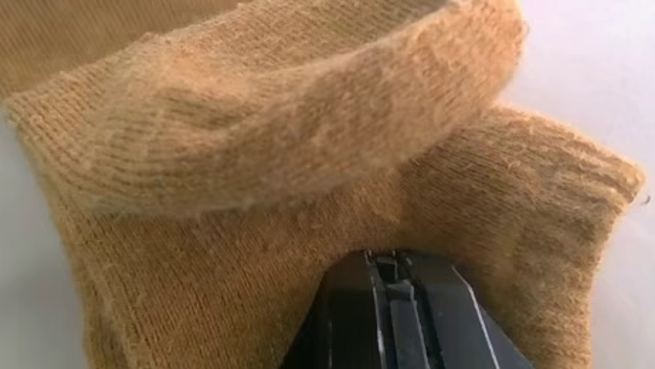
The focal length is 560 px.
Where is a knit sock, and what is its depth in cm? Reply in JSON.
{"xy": [282, 134], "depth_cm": 6.5}
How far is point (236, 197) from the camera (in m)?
0.074
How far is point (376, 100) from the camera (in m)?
0.062
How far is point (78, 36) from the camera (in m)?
0.109
